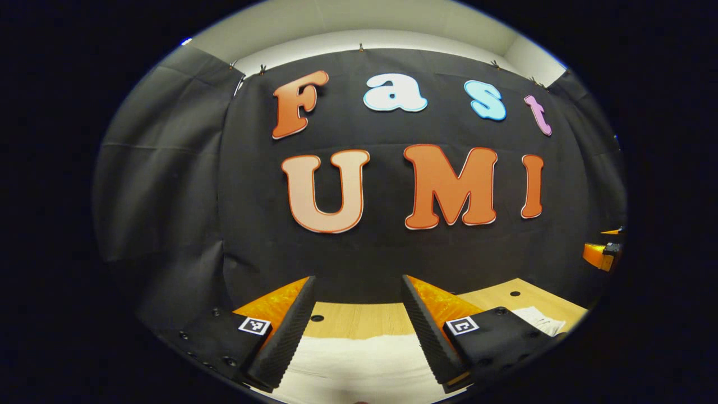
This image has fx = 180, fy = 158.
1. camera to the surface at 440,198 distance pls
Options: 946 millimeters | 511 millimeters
511 millimeters
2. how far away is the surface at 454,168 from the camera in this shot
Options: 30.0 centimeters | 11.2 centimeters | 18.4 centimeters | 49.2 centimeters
49.2 centimeters
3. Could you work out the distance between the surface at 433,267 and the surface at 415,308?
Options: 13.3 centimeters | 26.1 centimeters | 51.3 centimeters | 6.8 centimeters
51.3 centimeters
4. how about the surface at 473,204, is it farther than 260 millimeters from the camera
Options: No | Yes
Yes
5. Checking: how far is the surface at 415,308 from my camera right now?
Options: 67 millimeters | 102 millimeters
102 millimeters
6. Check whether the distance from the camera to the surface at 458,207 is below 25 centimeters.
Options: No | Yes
No
